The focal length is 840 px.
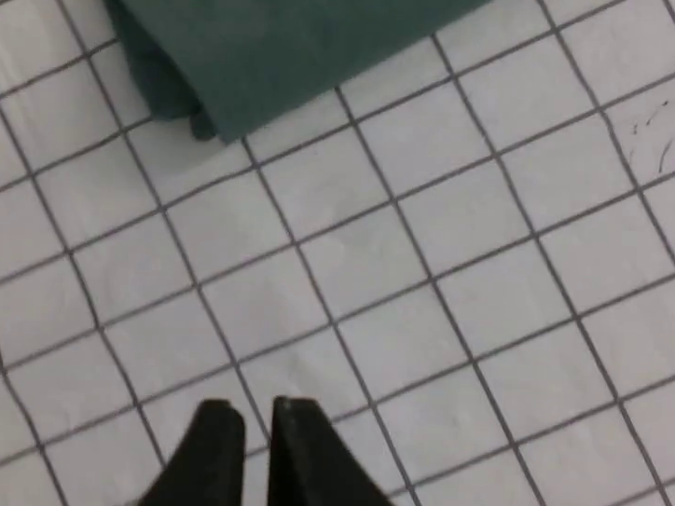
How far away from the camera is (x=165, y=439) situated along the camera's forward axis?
366 millimetres

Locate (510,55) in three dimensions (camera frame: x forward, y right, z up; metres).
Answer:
(0.387, 0.076, 0.088)

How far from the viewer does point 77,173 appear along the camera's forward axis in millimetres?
372

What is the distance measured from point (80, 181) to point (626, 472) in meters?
0.27

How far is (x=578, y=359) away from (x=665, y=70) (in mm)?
132

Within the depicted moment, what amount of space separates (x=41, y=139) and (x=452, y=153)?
186 mm

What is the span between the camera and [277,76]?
37.2cm

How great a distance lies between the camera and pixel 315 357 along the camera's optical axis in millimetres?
370

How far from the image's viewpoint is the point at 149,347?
0.37 m

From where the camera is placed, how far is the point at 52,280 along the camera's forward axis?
1.208 ft

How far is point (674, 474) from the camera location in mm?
379

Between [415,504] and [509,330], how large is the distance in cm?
8.6

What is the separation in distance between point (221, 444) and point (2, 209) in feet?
1.01

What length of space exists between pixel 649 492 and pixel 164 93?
0.27 meters

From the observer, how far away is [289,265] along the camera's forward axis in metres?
0.37

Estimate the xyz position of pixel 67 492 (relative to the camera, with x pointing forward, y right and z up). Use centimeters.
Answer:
(36.3, -11.9, -10.6)

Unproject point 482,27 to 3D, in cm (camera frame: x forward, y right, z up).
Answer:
(38.6, 6.4, 10.1)

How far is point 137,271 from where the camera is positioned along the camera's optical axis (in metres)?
0.37
